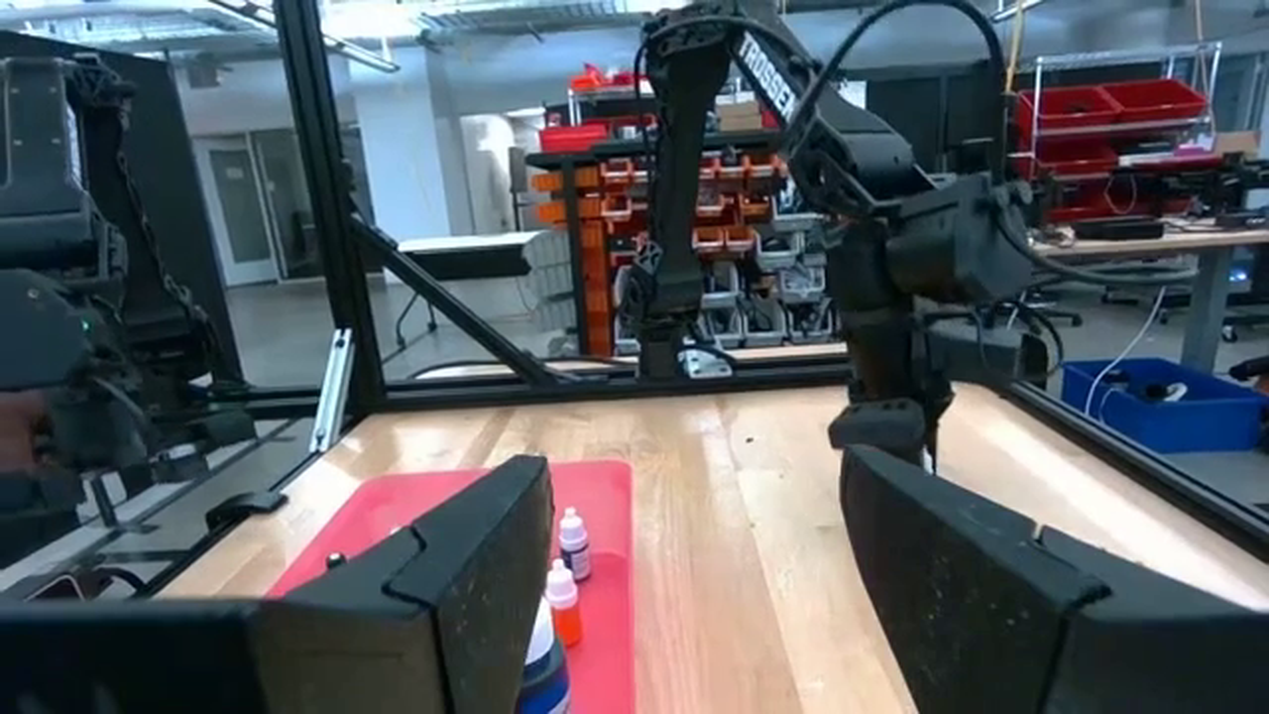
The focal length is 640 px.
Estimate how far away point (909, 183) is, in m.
0.448
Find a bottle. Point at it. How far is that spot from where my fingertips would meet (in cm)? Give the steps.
Where the fingertips would meet: pixel (699, 468), depth ≈ 10.9 cm
Bottle: pixel (576, 544), depth ≈ 42.2 cm
Forward = object depth - fingertip depth = 42.2 - 10.9 = 31.3 cm
Right of the fingertips ≈ -5.1 cm
Down from the fingertips ≈ 10.3 cm
Straight-line distance = √(forward² + right² + down²) = √(31.3² + (-5.1)² + 10.3²) = 33.3 cm
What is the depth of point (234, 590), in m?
0.449
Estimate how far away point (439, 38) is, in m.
4.461
